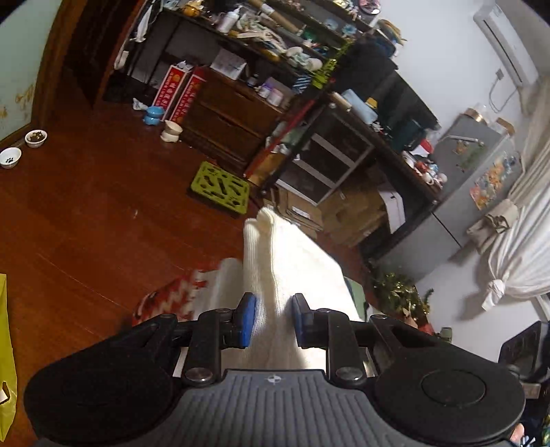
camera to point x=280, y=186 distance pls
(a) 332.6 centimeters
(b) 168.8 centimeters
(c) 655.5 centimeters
(b) 168.8 centimeters
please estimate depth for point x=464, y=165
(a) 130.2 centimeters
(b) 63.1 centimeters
(a) 130.2 centimeters
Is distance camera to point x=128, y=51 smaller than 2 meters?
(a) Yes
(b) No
(a) Yes
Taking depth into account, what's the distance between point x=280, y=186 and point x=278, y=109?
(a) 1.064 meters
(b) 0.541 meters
(b) 0.541 meters
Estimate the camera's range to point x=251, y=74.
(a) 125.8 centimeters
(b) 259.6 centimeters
(a) 125.8 centimeters
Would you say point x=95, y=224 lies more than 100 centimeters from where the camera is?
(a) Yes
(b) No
(b) No
